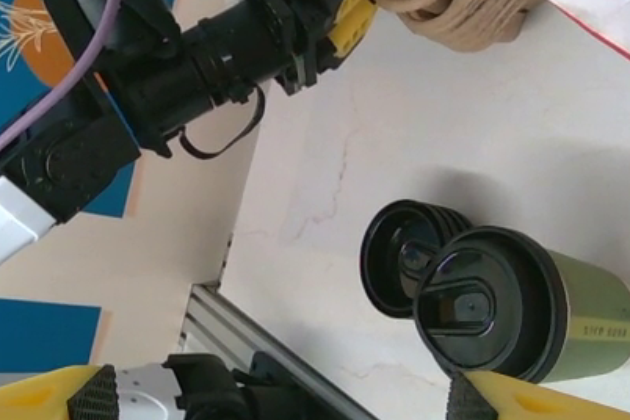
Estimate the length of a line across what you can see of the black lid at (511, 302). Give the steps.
Real size ≈ 7.9 cm
Edges: (418, 295), (565, 307)
Apparent size = √((565 - 418)² + (307 - 295)²) = 147 px
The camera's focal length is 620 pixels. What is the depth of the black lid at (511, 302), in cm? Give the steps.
Depth = focal length · real size / apparent size = 620 · 7.9 / 147 = 33.3 cm
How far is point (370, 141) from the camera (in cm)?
61.4
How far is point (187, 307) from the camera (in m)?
0.892
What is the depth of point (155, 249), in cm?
85.5
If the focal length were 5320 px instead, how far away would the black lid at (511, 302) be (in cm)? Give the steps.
Depth = focal length · real size / apparent size = 5320 · 7.9 / 147 = 285.9 cm
